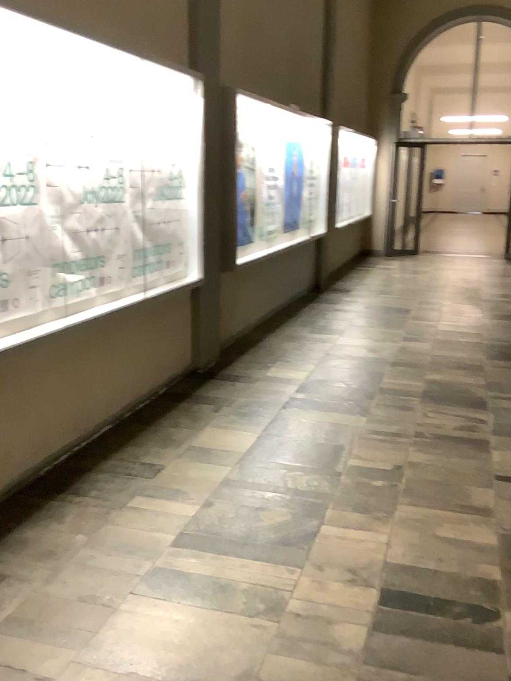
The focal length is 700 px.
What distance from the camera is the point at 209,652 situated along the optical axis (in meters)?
2.31

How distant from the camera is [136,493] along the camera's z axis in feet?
11.2

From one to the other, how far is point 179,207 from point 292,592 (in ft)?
9.76

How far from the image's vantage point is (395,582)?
2.72m

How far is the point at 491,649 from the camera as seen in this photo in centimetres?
235

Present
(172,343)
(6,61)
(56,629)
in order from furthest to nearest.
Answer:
1. (172,343)
2. (6,61)
3. (56,629)

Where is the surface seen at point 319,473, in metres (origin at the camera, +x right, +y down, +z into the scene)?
(0.33, 0.70, 3.69)

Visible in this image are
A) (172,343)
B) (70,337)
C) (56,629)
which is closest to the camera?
(56,629)

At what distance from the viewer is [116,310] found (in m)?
4.16

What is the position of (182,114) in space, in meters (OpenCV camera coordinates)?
(-0.50, -1.54, 4.74)

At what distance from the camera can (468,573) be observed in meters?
2.80

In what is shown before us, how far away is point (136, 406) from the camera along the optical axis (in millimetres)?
4547

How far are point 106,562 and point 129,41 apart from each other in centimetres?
286

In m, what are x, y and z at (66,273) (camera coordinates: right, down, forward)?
(-0.97, -0.34, 3.59)

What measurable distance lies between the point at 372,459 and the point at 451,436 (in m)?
0.67

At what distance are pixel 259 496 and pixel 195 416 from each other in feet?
4.04

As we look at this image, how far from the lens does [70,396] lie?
149 inches

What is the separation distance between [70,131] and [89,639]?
7.72 feet

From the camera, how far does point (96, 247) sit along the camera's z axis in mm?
3854

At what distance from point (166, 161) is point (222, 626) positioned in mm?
3080

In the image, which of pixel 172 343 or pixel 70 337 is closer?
pixel 70 337

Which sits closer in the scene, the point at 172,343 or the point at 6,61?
the point at 6,61

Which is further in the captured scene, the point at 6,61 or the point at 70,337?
the point at 70,337
